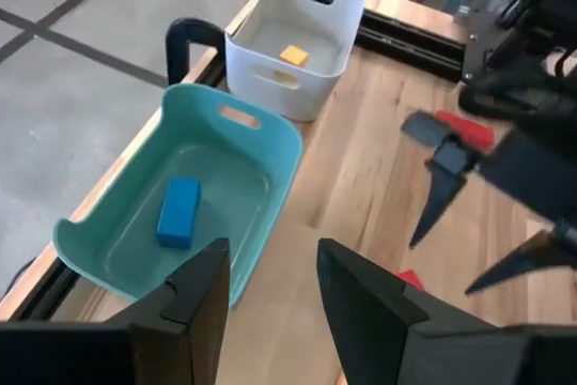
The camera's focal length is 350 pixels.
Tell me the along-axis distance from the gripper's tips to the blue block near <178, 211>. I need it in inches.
7.6

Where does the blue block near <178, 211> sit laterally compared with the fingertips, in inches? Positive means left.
2.9

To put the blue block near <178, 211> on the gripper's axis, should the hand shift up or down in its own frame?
down

